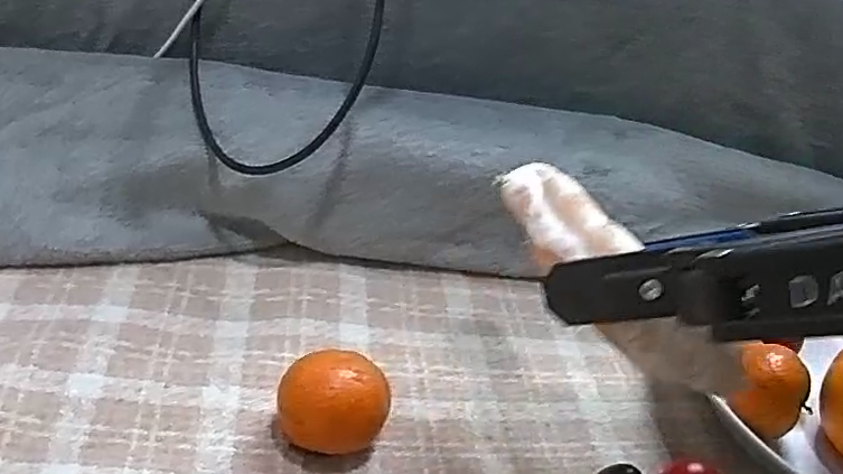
Would the loose mandarin near <335, 400> turn out too wide for fingers spreading to 0.06 m?
Options: Yes | No
No
Going by the photo, to move the wedge near <553, 207> to where the grey blanket roll near <144, 168> is, would you go right or left?
Options: right | left
left
In this image, would the loose mandarin near <335, 400> be right or left of the grey blanket roll near <144, 168>?
Options: right | left
right
